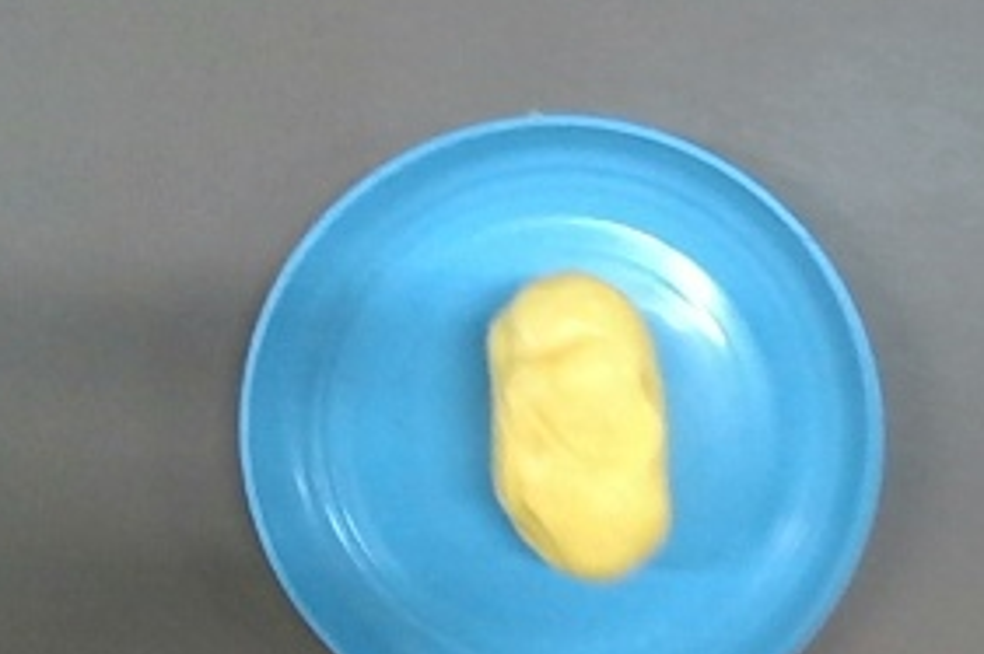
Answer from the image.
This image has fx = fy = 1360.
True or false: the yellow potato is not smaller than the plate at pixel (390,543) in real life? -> false
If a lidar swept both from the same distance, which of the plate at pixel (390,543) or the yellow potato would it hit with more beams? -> the plate
